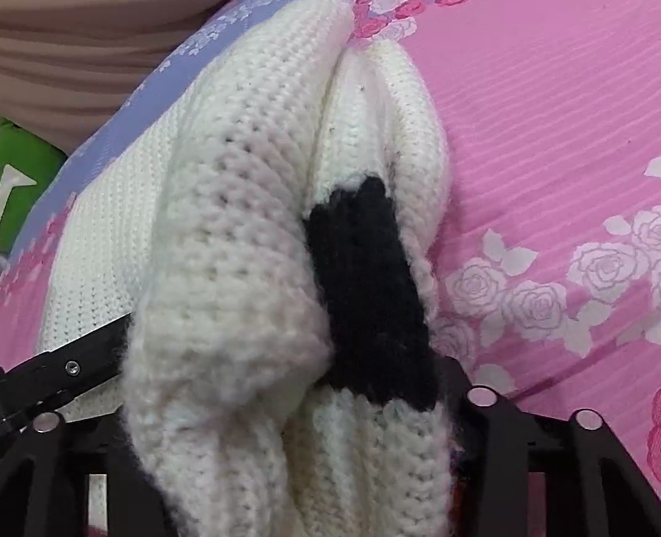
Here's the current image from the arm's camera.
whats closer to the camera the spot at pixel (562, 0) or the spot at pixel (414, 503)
The closer one is the spot at pixel (414, 503).
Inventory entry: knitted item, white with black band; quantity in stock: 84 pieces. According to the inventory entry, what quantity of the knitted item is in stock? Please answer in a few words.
84 pieces
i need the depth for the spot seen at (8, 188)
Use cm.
Close to 64.2 centimeters.
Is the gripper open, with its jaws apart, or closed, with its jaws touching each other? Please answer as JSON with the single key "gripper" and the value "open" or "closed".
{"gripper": "open"}
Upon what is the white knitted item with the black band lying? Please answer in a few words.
Pink floral fabric
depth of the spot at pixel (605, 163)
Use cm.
Depth: 11.2 centimeters.
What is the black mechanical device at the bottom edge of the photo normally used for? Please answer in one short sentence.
It is normally used for grasping and holding objects.
